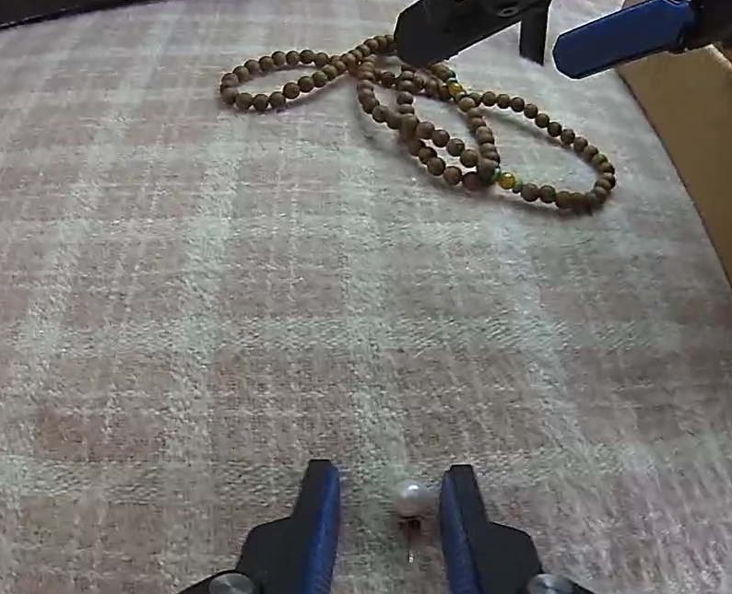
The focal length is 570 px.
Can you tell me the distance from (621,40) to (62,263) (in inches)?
7.66

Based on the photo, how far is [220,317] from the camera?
0.487ft

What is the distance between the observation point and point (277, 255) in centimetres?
16.5

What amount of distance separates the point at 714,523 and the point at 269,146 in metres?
0.189

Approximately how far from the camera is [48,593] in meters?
0.097

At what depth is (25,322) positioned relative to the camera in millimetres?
139

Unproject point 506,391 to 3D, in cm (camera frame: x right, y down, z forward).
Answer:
(3.7, 2.5, 14.5)

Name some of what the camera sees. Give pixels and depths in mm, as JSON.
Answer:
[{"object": "plaid blanket", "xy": [15, 308], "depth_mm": 141}, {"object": "small white pearl", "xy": [408, 495], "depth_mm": 121}]

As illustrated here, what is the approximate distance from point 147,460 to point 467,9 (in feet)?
0.443

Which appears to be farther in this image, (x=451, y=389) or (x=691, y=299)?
(x=691, y=299)

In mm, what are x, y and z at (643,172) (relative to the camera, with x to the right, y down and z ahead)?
(122, -57, 226)

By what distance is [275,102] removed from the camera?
212 millimetres

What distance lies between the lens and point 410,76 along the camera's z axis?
0.228 meters

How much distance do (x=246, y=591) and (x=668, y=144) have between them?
261 mm

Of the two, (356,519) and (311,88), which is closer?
(356,519)

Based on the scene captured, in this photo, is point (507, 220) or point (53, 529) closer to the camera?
point (53, 529)

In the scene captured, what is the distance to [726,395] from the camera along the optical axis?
0.155m

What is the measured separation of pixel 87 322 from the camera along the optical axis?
142 millimetres
